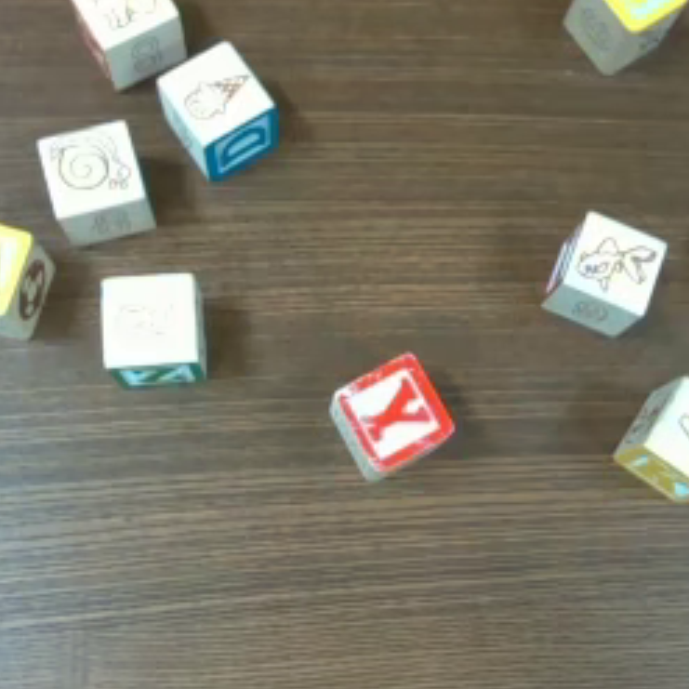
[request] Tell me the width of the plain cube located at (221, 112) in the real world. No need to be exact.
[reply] 3 centimeters
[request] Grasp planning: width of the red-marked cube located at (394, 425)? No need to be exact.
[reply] 3 centimeters
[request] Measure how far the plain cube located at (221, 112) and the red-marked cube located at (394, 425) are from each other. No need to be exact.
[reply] 12 centimeters
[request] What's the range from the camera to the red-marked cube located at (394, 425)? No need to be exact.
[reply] 29 centimeters
